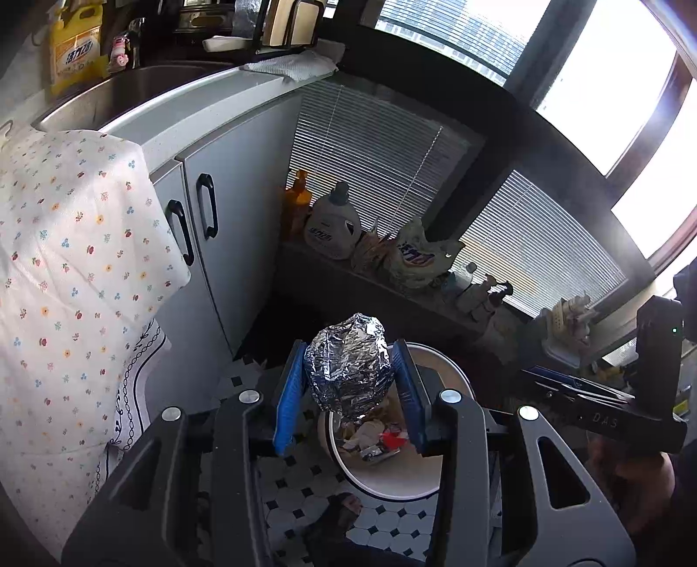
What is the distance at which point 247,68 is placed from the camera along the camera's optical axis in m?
0.313

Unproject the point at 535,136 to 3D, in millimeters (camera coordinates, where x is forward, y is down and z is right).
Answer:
(458, -343, 449)

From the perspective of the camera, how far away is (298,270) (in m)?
0.916

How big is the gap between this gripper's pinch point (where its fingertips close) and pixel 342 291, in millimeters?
807

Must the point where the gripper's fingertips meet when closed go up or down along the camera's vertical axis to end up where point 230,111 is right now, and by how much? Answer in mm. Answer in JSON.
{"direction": "up", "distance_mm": 242}

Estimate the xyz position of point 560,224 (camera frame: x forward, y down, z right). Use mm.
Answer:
(597, -163, 629)

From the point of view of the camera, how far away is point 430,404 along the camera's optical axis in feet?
0.238

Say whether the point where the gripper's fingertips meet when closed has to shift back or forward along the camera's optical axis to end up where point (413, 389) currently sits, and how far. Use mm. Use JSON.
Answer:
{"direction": "back", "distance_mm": 49}

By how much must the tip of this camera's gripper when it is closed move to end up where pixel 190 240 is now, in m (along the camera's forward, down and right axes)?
(0.184, -0.087, -0.212)

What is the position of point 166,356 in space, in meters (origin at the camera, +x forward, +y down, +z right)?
(0.376, 0.134, -0.318)

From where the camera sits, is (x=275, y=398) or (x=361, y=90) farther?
(x=361, y=90)

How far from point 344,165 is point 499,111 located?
44.5cm

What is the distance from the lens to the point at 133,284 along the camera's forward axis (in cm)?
20.6

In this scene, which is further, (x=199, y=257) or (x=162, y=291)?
(x=199, y=257)

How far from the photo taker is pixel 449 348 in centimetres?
99.4

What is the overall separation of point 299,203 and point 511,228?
63.5cm

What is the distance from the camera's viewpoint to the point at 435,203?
717 millimetres

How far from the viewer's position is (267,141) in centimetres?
42.6

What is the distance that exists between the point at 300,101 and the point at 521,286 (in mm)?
895

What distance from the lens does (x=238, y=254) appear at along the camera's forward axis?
0.552 metres

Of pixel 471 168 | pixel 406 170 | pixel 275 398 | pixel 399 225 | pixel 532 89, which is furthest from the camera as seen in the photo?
pixel 399 225

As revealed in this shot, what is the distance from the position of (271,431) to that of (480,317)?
93.3cm

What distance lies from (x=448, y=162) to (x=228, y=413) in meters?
0.708

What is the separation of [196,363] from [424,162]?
0.760 m

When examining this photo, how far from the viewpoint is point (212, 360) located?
65.3 cm

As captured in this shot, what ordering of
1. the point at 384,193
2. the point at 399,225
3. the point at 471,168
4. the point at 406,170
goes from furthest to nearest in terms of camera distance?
the point at 399,225 > the point at 384,193 > the point at 406,170 > the point at 471,168

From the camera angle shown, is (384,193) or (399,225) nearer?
(384,193)
